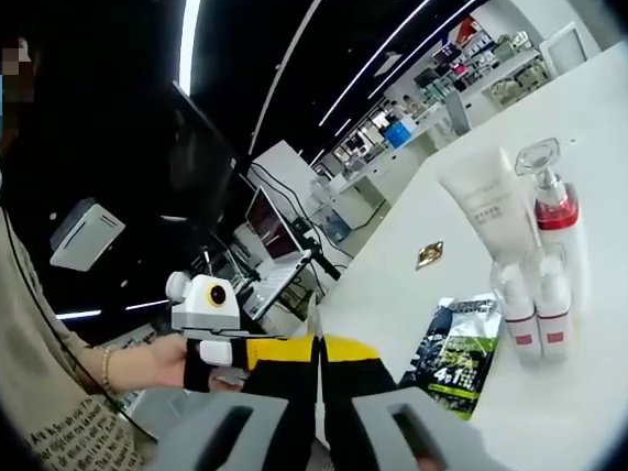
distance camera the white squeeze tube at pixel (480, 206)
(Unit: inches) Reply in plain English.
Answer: The white squeeze tube at pixel (480, 206) has a depth from the camera of 5.4 in.
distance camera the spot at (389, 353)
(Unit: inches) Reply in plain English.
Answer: The spot at (389, 353) has a depth from the camera of 11.6 in.
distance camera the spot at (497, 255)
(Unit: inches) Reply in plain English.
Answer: The spot at (497, 255) has a depth from the camera of 5.7 in.
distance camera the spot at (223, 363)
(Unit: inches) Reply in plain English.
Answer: The spot at (223, 363) has a depth from the camera of 6.4 in.
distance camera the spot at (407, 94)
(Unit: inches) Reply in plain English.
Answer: The spot at (407, 94) has a depth from the camera of 176.7 in.
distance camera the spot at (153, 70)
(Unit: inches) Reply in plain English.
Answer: The spot at (153, 70) has a depth from the camera of 48.7 in.
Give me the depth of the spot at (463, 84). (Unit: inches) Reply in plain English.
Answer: The spot at (463, 84) sits 124.4 in from the camera.
